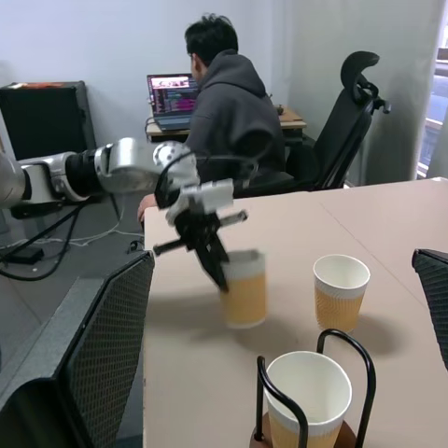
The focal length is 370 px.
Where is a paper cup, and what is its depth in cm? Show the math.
Pixel: (342, 275)
Edge pixels: (315, 293), (363, 293)
Size in pixels = 363 − 315 = 48 px
Actual size ≈ 5.9 cm
Distance = focal length × actual size / size in pixels = 370 × 5.9 / 48 = 45.5 cm
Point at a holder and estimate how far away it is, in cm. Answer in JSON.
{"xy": [265, 383], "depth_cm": 26.9}
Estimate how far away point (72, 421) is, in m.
0.061
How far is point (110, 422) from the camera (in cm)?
7.1
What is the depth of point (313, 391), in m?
0.322
